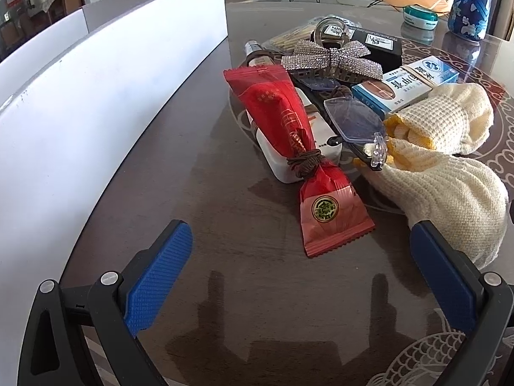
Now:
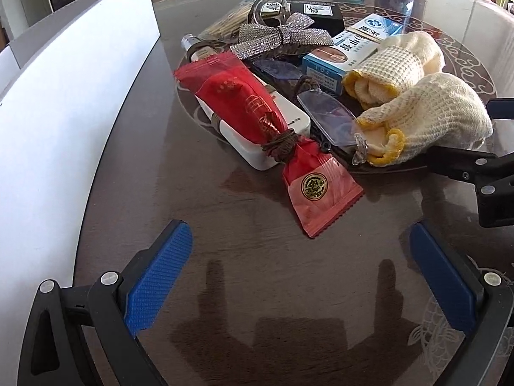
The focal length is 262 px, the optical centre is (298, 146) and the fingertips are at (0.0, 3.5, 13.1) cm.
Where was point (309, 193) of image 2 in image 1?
[317, 214]
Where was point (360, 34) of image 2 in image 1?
[415, 75]
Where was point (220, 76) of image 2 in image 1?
[263, 86]
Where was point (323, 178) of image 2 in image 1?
[335, 203]
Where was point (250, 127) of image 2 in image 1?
[281, 140]
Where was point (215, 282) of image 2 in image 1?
[216, 289]
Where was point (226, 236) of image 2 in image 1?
[237, 240]
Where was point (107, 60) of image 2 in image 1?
[170, 47]
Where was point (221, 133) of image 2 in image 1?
[256, 139]
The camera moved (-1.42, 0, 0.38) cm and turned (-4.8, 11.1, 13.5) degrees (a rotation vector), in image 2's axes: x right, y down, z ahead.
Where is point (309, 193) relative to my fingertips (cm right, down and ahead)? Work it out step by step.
In image 1: (317, 214)
Lens distortion: small
Without the rotation = (317, 214) rotated by (4.8, -11.1, -13.5) degrees = (279, 191)
Parallax in x = 279 - 309 = -30 px
Pixels from centre = 279 - 298 = -19 px
Depth = (focal length · move right - pixels from centre · move ahead) / parallax = (262 · (-1.42) - (-19) · 0.38) / (-30) = (-372.04 - (-7.22)) / (-30) = -364.82 / (-30) = 12.2 cm
Right of the camera = (x - centre x) · depth / focal length = (309 - 298) · 12.2 / 262 = 0.5 cm
Down from the camera = (y - centre y) · depth / focal length = (193 - 146) · 12.2 / 262 = 2.2 cm
Offset = (right, down, depth) - fingertips = (0.5, 2.2, 12.2) - (0.0, 3.5, 13.1) = (0.5, -1.3, -0.9) cm
Between the fingers? maybe
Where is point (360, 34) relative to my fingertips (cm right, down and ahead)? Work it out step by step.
In image 1: (415, 75)
Lens distortion: too large to triangulate
Depth ≈ 23.6 cm
Right of the camera ≈ 6.1 cm
Down from the camera ≈ -11.0 cm
Offset = (right, down, depth) - fingertips = (6.1, -11.0, 23.6) - (0.0, 3.5, 13.1) = (6.1, -14.5, 10.5) cm
Between the fingers? no
